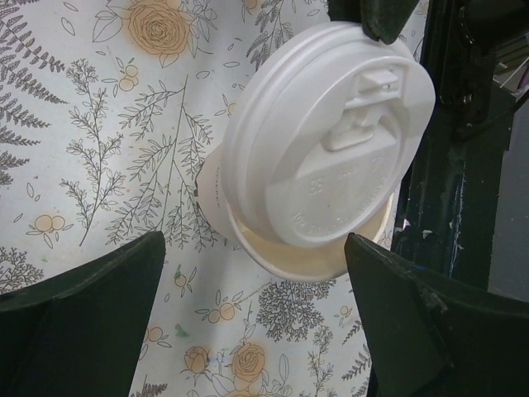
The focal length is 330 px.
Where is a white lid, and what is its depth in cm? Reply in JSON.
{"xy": [329, 121], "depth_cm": 10.1}
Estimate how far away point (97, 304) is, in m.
0.09
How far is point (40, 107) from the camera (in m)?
0.20
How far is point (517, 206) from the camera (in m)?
0.36
